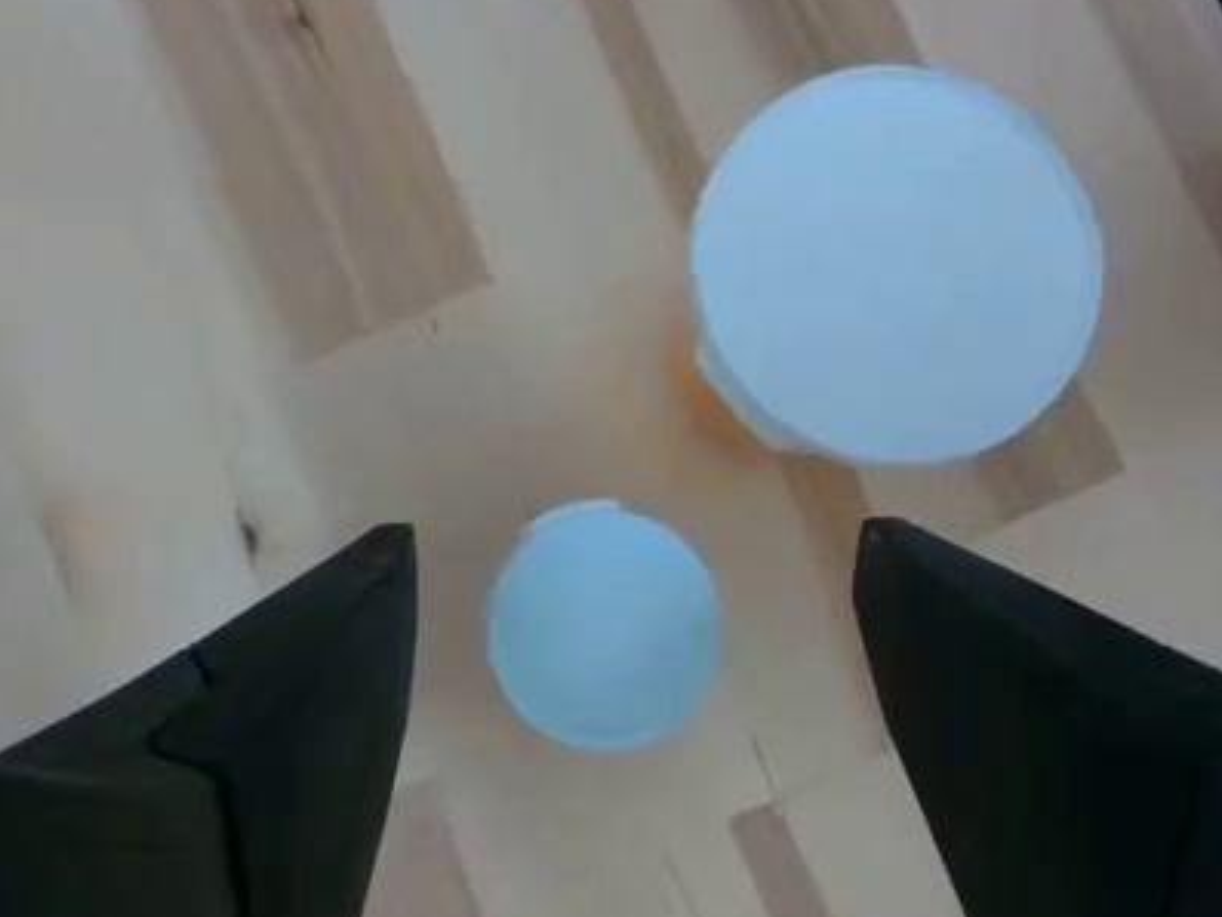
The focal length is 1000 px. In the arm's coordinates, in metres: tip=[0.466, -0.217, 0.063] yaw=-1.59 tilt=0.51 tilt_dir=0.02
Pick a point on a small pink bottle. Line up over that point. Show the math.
Small pink bottle: pixel (604, 629)
Going straight down, the gripper lands at: (636, 567)
Offset right in the picture ≈ -0.004 m
Offset up in the picture ≈ -0.007 m
Picture right, in the arm's axes = (cos(yaw), sin(yaw)) = (cos(-1.59), sin(-1.59)) = (-0.019, -1.000)
Picture up, in the arm's axes = (-sin(yaw), cos(yaw)) = (1.000, -0.019)
Move = offset right × picture right + offset up × picture up = -0.004 × (-0.019, -1.000) + (-0.007) × (1.000, -0.019) = (-0.007, 0.004) m
Target = tip + move = (0.466, -0.217) + (-0.007, 0.004) = (0.459, -0.213) m
Length of the move = √((-0.007)² + 0.004²) = 0.008 m
Lined up before the move (within 0.02 m)? 0.008 < 0.02, so yes
